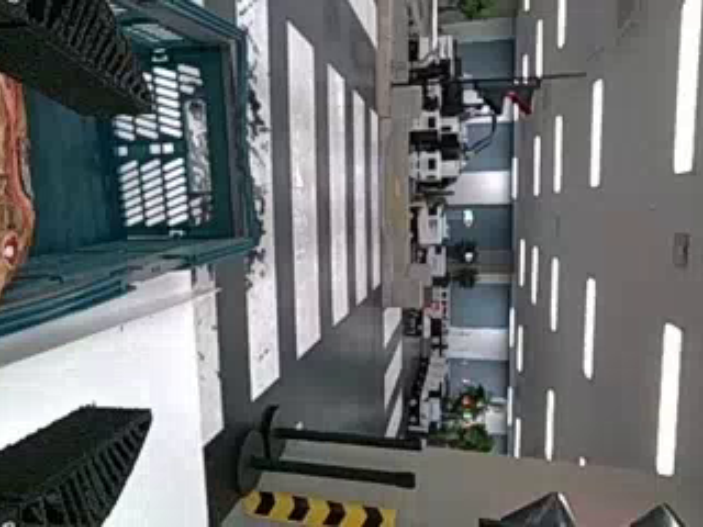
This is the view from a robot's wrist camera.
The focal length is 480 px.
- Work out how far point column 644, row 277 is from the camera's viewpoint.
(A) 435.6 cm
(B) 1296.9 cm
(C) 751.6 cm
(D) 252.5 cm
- A
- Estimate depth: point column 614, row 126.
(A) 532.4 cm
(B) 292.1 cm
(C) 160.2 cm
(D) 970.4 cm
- A
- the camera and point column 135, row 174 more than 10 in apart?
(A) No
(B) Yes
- B
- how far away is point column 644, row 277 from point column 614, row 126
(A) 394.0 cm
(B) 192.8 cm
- B
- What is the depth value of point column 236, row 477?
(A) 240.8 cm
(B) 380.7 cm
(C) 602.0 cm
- A
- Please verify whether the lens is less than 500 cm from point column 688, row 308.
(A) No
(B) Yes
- B
